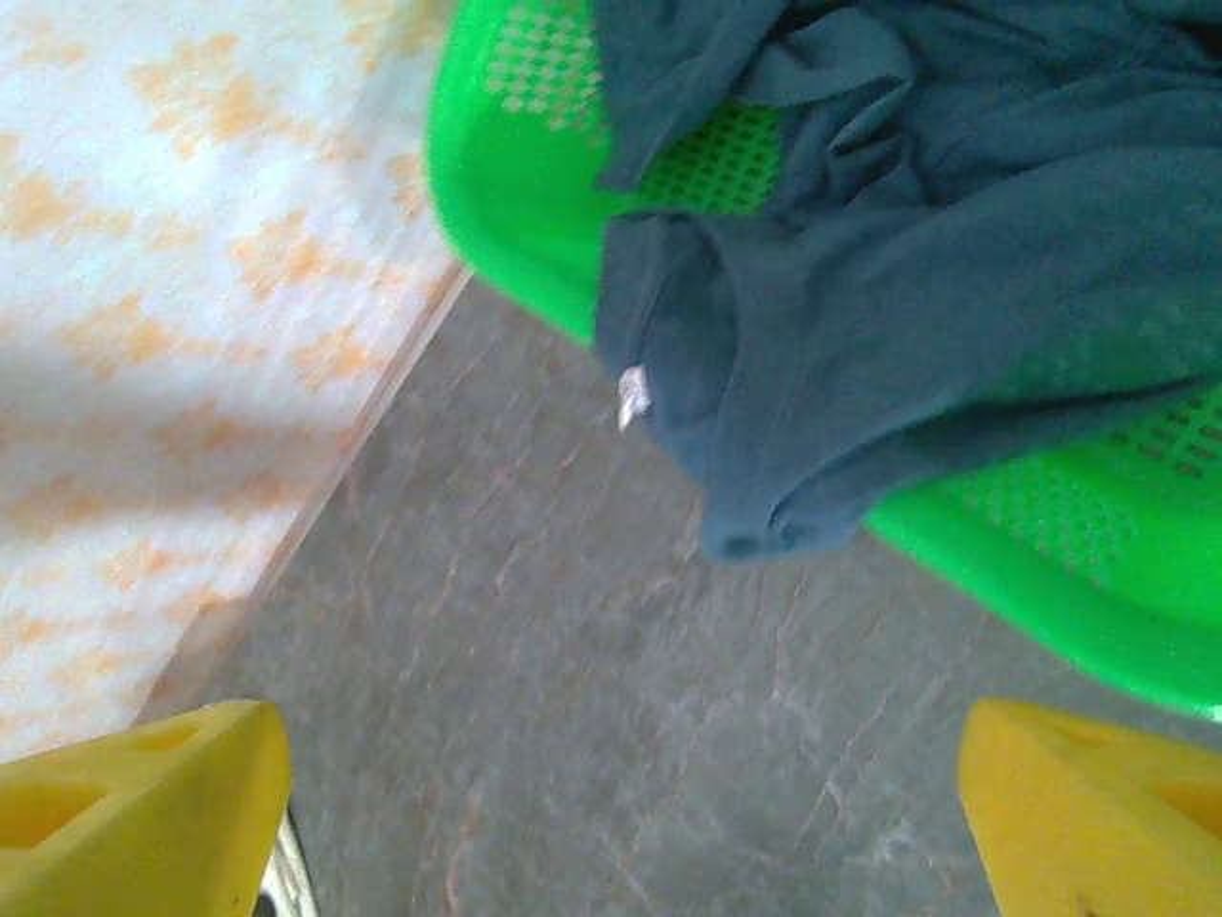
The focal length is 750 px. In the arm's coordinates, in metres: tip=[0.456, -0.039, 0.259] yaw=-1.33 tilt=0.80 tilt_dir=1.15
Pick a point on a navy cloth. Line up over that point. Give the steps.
Navy cloth: at (974, 277)
Going straight down, the gripper lands at: (945, 582)
Gap right in the picture ≈ -0.003 m
Gap up in the picture ≈ 0.090 m
Picture right, in the arm's axes = (cos(yaw), sin(yaw)) = (cos(-1.33), sin(-1.33)) = (0.238, -0.971)
Picture up, in the arm's axes = (-sin(yaw), cos(yaw)) = (0.971, 0.238)
Move = gap right × picture right + gap up × picture up = -0.003 × (0.238, -0.971) + 0.090 × (0.971, 0.238) = (0.087, 0.024) m
Target = tip + move = (0.456, -0.039) + (0.087, 0.024) = (0.543, -0.015) m
Length of the move = √(0.087² + 0.024²) = 0.090 m
Lined up already (within 0.02 m)? 0.090 ≥ 0.02, so no
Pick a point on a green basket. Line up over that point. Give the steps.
Green basket: at (1089, 543)
Going straight down, the gripper lands at: (945, 582)
Gap right in the picture ≈ 0.030 m
Gap up in the picture ≈ 0.009 m
Picture right, in the arm's axes = (cos(yaw), sin(yaw)) = (cos(-1.33), sin(-1.33)) = (0.238, -0.971)
Picture up, in the arm's axes = (-sin(yaw), cos(yaw)) = (0.971, 0.238)
Move = gap right × picture right + gap up × picture up = 0.030 × (0.238, -0.971) + 0.009 × (0.971, 0.238) = (0.016, -0.027) m
Target = tip + move = (0.456, -0.039) + (0.016, -0.027) = (0.472, -0.066) m
Length of the move = √(0.016² + (-0.027)²) = 0.031 m
Lined up already (within 0.02 m)? 0.031 ≥ 0.02, so no
